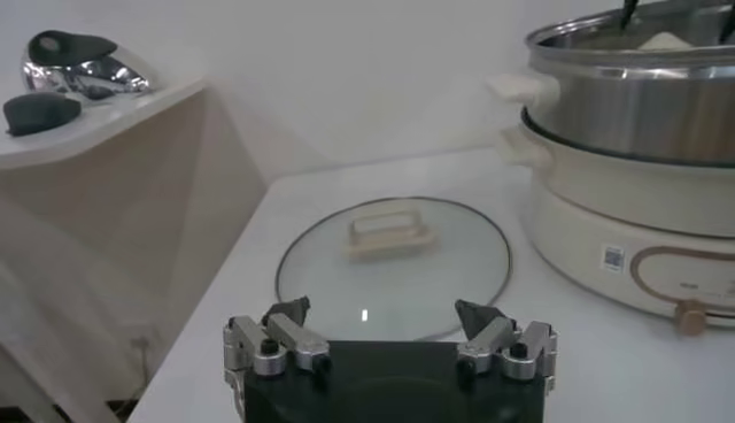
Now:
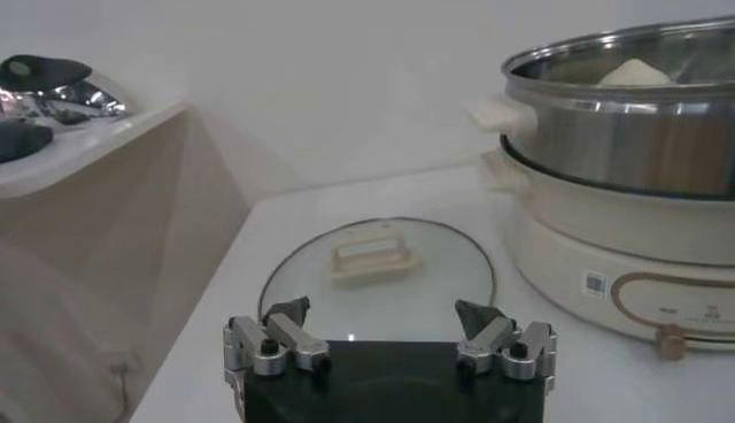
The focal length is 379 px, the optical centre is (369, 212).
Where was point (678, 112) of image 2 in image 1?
[710, 76]
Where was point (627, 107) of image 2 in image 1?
[656, 73]
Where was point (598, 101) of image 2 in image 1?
[625, 68]
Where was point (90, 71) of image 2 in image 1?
[115, 47]
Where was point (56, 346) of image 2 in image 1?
[81, 318]
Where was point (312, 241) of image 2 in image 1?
[329, 218]
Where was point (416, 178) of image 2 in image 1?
[433, 160]
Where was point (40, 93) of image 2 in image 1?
[68, 68]
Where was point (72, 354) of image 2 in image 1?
[96, 326]
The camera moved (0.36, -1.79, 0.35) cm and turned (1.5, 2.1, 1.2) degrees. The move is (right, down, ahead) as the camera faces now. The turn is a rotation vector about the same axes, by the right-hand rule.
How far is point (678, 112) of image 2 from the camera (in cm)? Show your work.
Same point in image 1: (710, 76)
Lens distortion: small
Without the rotation = (710, 76) rotated by (-1.5, -2.1, -1.2) degrees = (680, 84)
Disparity in y = 84 − 112 = -28 px
Pixels from centre = 84 − 212 = -128 px
Depth = (focal length × move down − pixels from centre × move ahead) / disparity = (379 × (-1.79) − (-128) × 0.35) / (-28) = (-678.41 − (-44.8)) / (-28) = -633.61 / (-28) = 22.6 cm
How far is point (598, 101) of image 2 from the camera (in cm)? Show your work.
Same point in image 1: (625, 68)
Lens distortion: small
Without the rotation = (625, 68) rotated by (-1.5, -2.1, -1.2) degrees = (600, 77)
Disparity in y = 77 − 101 = -24 px
Pixels from centre = 77 − 212 = -135 px
Depth = (focal length × move down − pixels from centre × move ahead) / disparity = (379 × (-1.79) − (-135) × 0.35) / (-24) = (-678.41 − (-47.25)) / (-24) = -631.16 / (-24) = 26.3 cm
